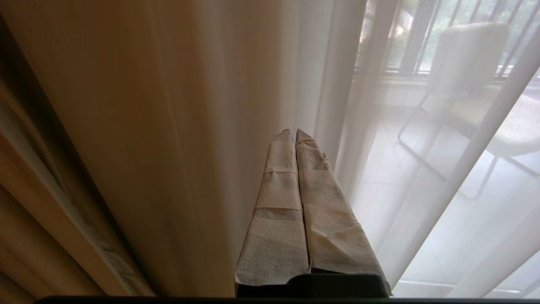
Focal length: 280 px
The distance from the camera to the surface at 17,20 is 33.4cm.
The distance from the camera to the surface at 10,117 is 36.7cm.
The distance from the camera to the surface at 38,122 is 40.2cm.
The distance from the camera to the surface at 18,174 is 40.4cm.
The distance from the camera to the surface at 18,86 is 37.4cm.
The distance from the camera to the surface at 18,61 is 36.4cm.
